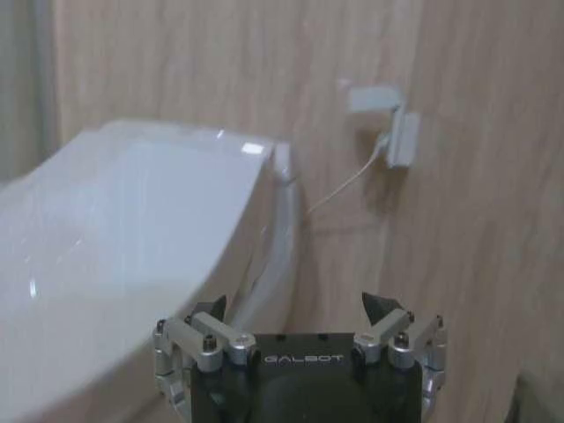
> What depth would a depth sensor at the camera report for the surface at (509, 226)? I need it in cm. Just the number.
30.1
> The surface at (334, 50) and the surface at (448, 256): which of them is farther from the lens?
surface at (334, 50)
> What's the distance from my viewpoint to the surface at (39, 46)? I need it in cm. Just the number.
82.6
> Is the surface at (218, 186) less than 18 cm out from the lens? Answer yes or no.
No.
